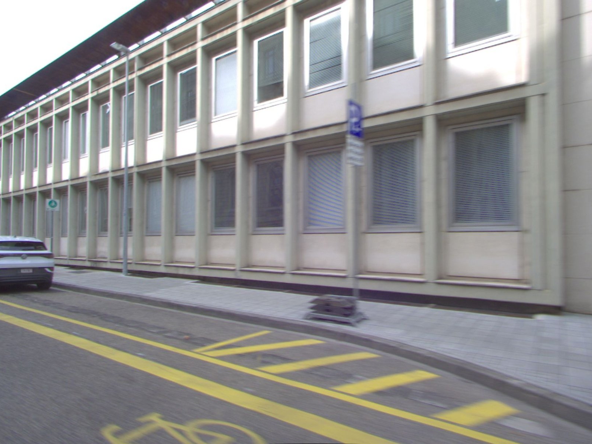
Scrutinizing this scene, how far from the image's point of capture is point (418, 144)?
824 centimetres

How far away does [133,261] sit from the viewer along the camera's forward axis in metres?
14.8

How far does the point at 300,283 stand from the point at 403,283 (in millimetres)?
2872

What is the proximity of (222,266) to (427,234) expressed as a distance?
684cm

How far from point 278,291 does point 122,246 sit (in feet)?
30.3

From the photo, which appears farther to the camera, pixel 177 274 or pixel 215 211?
pixel 177 274

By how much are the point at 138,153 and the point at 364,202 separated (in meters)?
10.2

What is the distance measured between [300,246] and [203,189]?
4.36m

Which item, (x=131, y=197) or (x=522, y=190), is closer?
(x=522, y=190)

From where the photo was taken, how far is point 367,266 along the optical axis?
891cm

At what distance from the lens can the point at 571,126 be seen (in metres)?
6.68

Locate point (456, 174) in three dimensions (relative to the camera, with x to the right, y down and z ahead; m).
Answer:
(3.51, -1.00, 7.84)

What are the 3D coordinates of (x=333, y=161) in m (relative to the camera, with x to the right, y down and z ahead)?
(1.01, -1.55, 9.67)

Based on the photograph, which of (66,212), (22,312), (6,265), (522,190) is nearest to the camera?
(522,190)

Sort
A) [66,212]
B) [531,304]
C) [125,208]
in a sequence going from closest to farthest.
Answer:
1. [531,304]
2. [125,208]
3. [66,212]

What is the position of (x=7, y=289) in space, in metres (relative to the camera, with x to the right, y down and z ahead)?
(-8.83, 2.00, 11.53)

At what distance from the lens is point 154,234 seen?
14454 millimetres

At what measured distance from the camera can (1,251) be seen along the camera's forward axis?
10380 millimetres

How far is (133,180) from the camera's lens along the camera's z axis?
613 inches

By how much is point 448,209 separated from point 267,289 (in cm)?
525

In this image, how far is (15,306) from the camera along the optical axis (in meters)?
8.60

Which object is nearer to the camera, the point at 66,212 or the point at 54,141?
the point at 66,212

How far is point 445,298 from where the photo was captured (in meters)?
7.59
